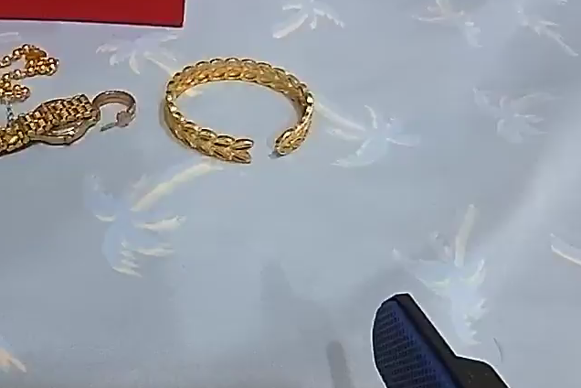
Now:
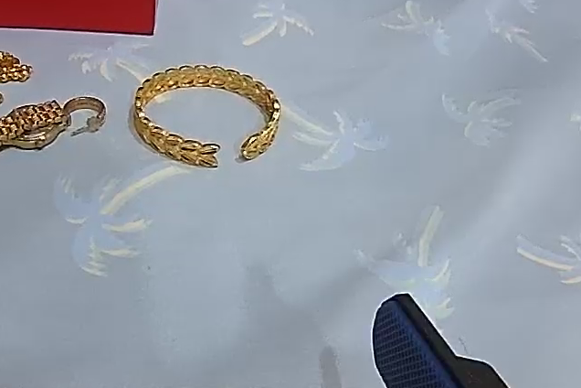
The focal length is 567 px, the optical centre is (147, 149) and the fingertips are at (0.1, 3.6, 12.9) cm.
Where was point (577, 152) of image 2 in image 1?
out of view
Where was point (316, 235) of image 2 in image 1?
[351, 233]
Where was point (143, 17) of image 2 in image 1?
[172, 9]
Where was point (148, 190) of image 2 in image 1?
[181, 187]
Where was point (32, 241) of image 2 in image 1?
[60, 239]
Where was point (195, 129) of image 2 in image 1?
[228, 123]
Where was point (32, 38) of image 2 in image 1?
[58, 31]
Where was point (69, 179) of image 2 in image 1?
[99, 176]
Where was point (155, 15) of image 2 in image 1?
[184, 7]
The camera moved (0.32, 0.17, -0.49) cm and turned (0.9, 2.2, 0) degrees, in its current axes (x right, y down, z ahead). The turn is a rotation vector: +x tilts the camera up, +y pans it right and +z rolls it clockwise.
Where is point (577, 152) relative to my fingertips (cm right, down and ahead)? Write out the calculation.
In image 1: out of view, so can't triangulate
Estimated depth: about 22.2 cm
Right of the camera: about 21.4 cm
Down from the camera: about 0.1 cm
From the fingertips = (right, down, depth) - fingertips = (21.4, 0.1, 22.2) - (0.1, 3.6, 12.9) = (21.3, -3.5, 9.3) cm
Between the fingers? no
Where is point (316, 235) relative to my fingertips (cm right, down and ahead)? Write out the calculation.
In image 1: (351, 233)
Lens distortion: too large to triangulate
Estimated depth: about 18.4 cm
Right of the camera: about 5.7 cm
Down from the camera: about 2.9 cm
From the fingertips = (right, down, depth) - fingertips = (5.7, 2.9, 18.4) - (0.1, 3.6, 12.9) = (5.6, -0.7, 5.5) cm
Between the fingers? no
